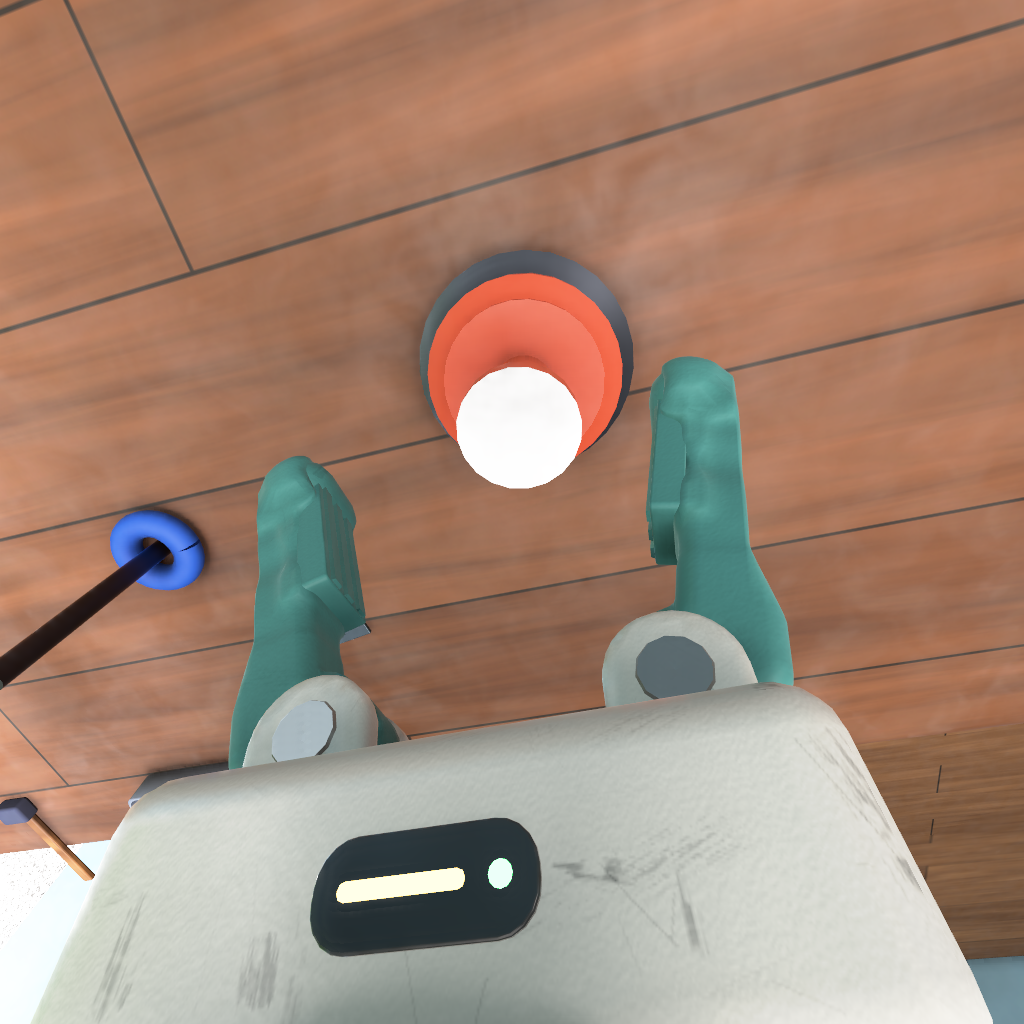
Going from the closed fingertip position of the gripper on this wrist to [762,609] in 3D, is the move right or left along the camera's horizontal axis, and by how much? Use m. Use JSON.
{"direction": "right", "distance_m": 0.038}

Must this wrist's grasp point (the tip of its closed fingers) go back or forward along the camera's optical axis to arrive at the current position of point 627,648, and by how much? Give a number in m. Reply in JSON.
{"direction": "back", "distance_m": 0.054}

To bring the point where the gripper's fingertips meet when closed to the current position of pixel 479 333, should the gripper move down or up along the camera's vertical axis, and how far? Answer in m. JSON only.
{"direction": "up", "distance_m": 0.066}

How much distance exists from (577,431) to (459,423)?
0.041 metres

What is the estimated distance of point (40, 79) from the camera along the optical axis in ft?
0.818

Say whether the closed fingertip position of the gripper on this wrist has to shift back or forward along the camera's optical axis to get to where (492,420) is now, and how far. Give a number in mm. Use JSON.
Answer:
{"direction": "forward", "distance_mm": 59}

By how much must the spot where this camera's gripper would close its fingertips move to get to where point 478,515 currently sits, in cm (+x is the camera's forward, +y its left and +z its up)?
(21.9, 1.7, -1.8)

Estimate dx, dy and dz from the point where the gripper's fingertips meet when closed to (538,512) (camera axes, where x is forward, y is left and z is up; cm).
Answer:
(21.6, -2.2, -1.6)

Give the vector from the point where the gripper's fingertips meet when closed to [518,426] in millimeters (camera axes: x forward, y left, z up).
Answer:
(60, -7, 14)

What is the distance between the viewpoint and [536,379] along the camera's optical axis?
0.572 feet

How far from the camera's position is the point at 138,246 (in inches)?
11.00

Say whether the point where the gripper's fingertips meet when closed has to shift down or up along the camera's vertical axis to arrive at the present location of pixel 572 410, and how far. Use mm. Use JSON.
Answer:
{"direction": "up", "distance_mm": 19}

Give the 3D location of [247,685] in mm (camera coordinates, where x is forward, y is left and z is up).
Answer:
(82, 42, -27)

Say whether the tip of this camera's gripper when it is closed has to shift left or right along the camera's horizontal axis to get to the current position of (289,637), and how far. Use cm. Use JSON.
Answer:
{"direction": "left", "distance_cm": 3.2}

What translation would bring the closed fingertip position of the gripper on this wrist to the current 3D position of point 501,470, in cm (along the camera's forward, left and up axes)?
(6.7, -0.1, 0.0)

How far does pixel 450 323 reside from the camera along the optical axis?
0.245 meters

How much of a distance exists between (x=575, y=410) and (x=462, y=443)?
4.1 centimetres

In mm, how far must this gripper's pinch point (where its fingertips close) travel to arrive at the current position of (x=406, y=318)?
198

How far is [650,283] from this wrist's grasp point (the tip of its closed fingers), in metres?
0.203

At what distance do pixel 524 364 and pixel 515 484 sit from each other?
1.67 inches
